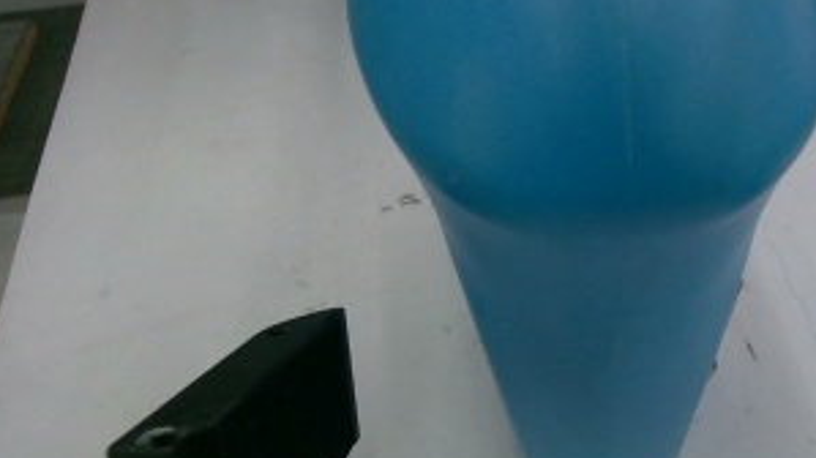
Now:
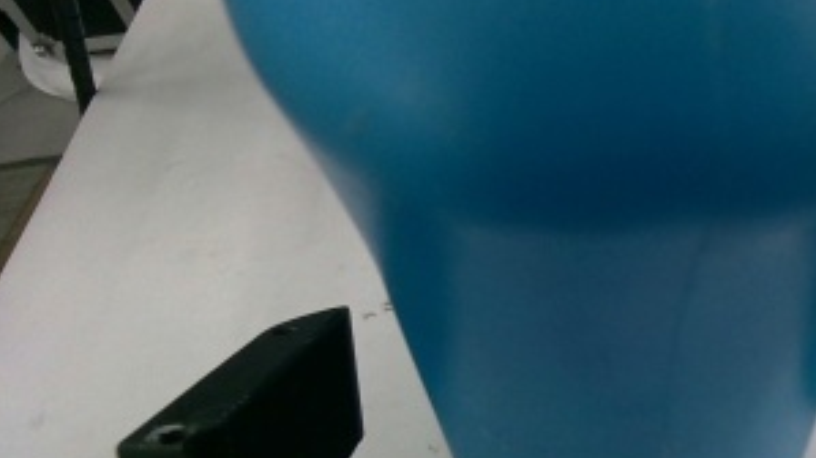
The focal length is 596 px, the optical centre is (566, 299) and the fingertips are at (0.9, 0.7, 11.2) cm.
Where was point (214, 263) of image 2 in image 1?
[239, 152]
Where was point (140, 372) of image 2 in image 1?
[184, 254]
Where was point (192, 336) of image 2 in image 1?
[227, 223]
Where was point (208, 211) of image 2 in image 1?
[229, 101]
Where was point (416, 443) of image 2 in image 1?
[433, 323]
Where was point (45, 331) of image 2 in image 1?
[94, 213]
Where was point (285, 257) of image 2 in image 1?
[306, 149]
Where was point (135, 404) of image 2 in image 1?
[184, 283]
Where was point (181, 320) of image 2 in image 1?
[215, 207]
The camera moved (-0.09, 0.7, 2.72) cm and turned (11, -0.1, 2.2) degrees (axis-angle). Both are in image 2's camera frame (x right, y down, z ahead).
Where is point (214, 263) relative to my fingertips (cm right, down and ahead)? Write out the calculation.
Match in image 1: (239, 152)
Lens distortion: small
Corrected for the turn = (239, 152) rotated by (-11, 0.1, -2.2) degrees = (246, 281)
Parallax in x = 246 - 214 = 32 px
Pixels from centre = 246 - 566 = -320 px
Depth = (focal length * move right - pixels from centre * move ahead) / parallax = (596 * (-0.09) - (-320) * 2.72) / 32 = (-53.64 - (-870.4)) / 32 = 816.76 / 32 = 25.5 cm
Right of the camera: about -15.2 cm
Down from the camera: about -1.6 cm
From the fingertips = (right, down, depth) - fingertips = (-15.2, -1.6, 25.5) - (0.9, 0.7, 11.2) = (-16.1, -2.3, 14.3) cm
Is that point where the fingertips would close? no
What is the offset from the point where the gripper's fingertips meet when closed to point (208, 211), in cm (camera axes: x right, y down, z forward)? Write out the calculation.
Match in image 1: (229, 101)
Lens distortion: small
Corrected for the turn = (229, 101) rotated by (-11, 0.1, -2.2) degrees = (239, 234)
Parallax in x = 239 - 208 = 31 px
Pixels from centre = 239 - 566 = -327 px
Depth = (focal length * move right - pixels from centre * move ahead) / parallax = (596 * (-0.09) - (-327) * 2.72) / 31 = (-53.64 - (-889.44)) / 31 = 835.8 / 31 = 27.0 cm
Right of the camera = (x - centre x) * depth / focal length = (208 - 566) * 27.0 / 596 = -16.2 cm
Down from the camera = (y - centre y) * depth / focal length = (211 - 299) * 27.0 / 596 = -4.0 cm
From the fingertips = (right, down, depth) - fingertips = (-16.2, -4.0, 27.0) - (0.9, 0.7, 11.2) = (-17.1, -4.7, 15.8) cm
Is that point where the fingertips would close? no
